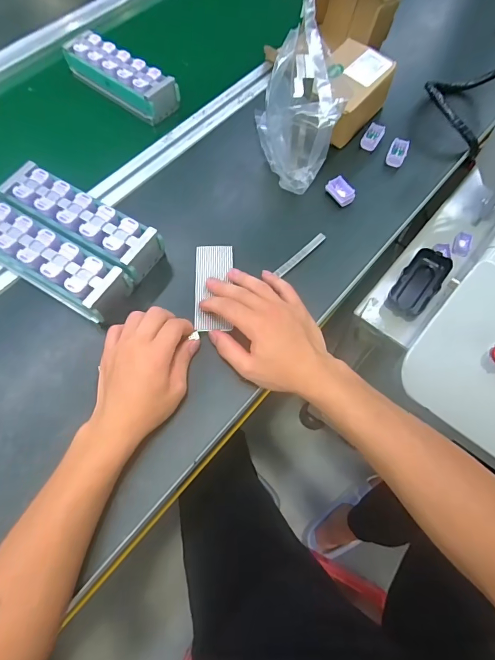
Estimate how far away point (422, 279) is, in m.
0.535
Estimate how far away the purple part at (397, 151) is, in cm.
51.9
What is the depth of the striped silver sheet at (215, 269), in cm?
43.1
